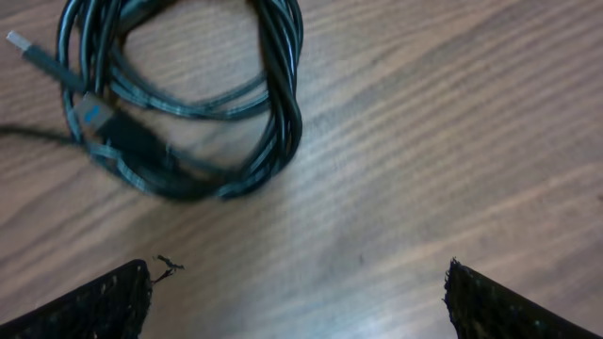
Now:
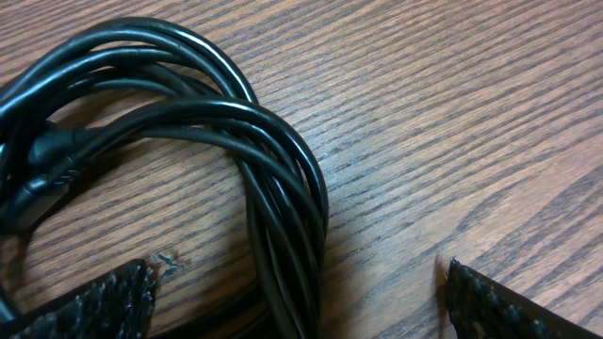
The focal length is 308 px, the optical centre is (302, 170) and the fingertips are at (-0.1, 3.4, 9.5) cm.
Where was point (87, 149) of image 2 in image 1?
out of view
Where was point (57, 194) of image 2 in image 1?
[147, 10]
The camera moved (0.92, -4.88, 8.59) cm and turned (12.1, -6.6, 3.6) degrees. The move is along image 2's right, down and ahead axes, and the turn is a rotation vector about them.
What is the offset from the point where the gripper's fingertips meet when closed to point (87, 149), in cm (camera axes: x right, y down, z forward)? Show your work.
In image 1: out of view, so can't triangulate
Depth by eye ≈ 8.2 cm
Right of the camera = (x − centre x) × depth / focal length = (87 − 302) × 8.2 / 308 = -5.7 cm
Down from the camera = (y − centre y) × depth / focal length = (149 − 170) × 8.2 / 308 = -0.6 cm
Offset = (right, down, depth) − fingertips = (-5.7, -0.6, 8.2) − (-0.1, 3.4, 9.5) = (-5.6, -4.0, -1.3) cm
If I closed now, would that point be between the fingertips? no
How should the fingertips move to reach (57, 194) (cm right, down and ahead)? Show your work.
In image 1: (147, 10)
Lens distortion: small
With the camera's turn undone = (147, 10) rotated by (-12.1, 6.6, -3.6) degrees = (192, 98)
Shift in x = 192 − 57 = 135 px
Pixels from centre = 192 − 302 = -110 px
Depth = (focal length × move right − pixels from centre × move ahead) / shift = (308 × 0.92 − (-110) × 8.59) / 135 = (283.36 − (-944.9)) / 135 = 1228.26 / 135 = 9.1 cm
Right of the camera = (x − centre x) × depth / focal length = (57 − 302) × 9.1 / 308 = -7.2 cm
Down from the camera = (y − centre y) × depth / focal length = (194 − 170) × 9.1 / 308 = 0.7 cm
Offset = (right, down, depth) − fingertips = (-7.2, 0.7, 9.1) − (-0.1, 3.4, 9.5) = (-7.1, -2.7, -0.4) cm
If I closed now, would that point be between the fingertips? no
